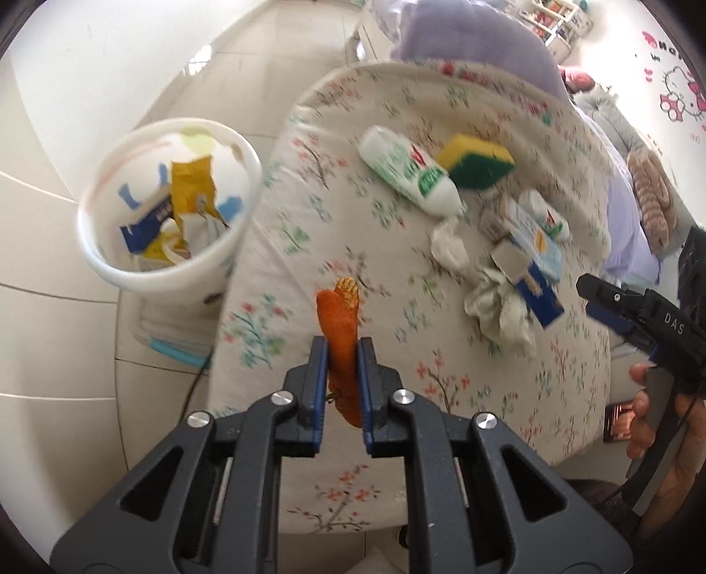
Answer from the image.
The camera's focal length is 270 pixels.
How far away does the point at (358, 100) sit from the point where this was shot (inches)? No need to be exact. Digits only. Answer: 11
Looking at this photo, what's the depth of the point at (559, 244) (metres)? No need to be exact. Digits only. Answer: 0.33
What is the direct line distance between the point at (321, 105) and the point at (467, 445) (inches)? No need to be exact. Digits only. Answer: 12
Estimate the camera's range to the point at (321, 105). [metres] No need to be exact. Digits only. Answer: 0.26
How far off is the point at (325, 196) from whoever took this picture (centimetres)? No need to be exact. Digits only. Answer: 21
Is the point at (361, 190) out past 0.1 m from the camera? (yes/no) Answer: Yes.
